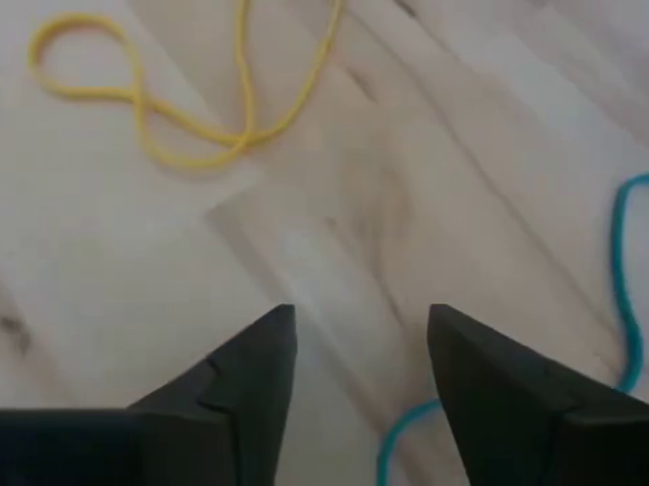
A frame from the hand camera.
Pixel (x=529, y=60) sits 15 cm from the camera.
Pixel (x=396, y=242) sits 12 cm from the camera.
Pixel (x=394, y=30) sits 15 cm from the camera.
